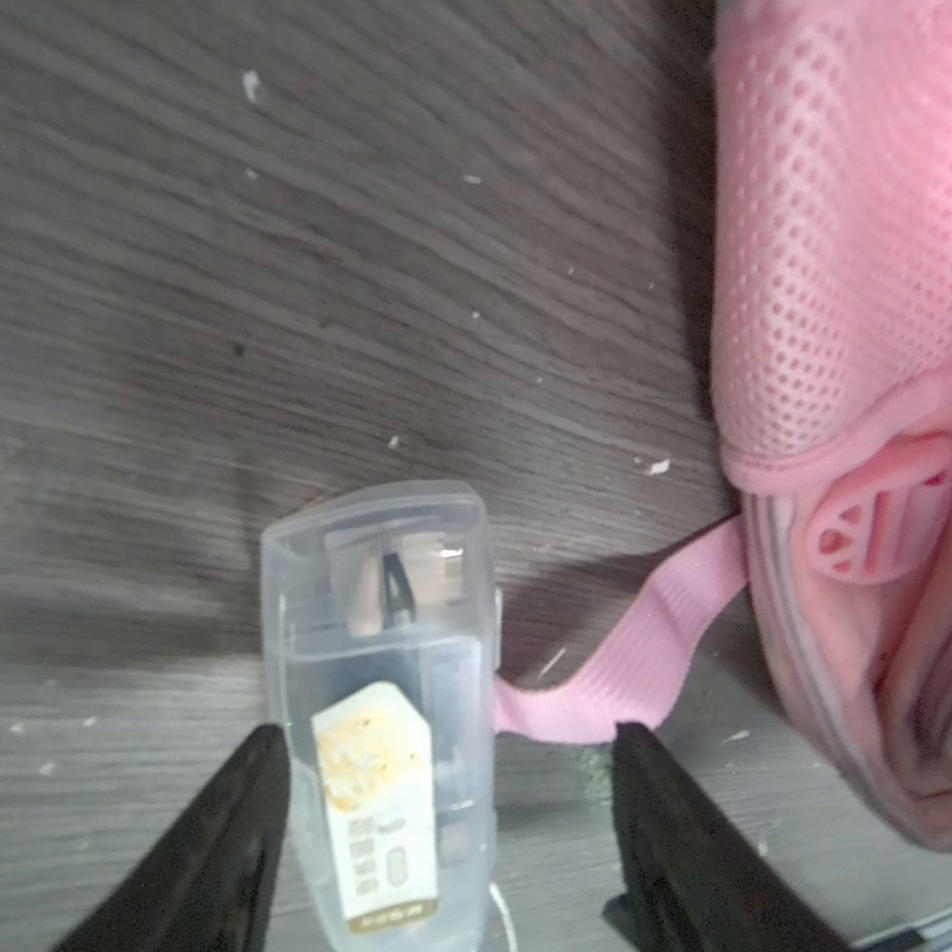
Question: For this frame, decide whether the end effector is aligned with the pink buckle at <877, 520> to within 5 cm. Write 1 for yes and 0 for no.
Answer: 0

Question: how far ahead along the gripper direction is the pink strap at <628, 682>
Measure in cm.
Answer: Around 3.5 cm

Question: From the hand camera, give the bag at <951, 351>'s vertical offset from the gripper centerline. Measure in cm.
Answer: Up 5.6 cm

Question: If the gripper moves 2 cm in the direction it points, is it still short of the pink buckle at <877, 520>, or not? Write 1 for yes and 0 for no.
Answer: 1

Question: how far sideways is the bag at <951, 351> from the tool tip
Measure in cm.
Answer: Right 10.7 cm

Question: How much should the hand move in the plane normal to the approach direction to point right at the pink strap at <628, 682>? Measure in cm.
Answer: Right 4.9 cm and down 2.1 cm

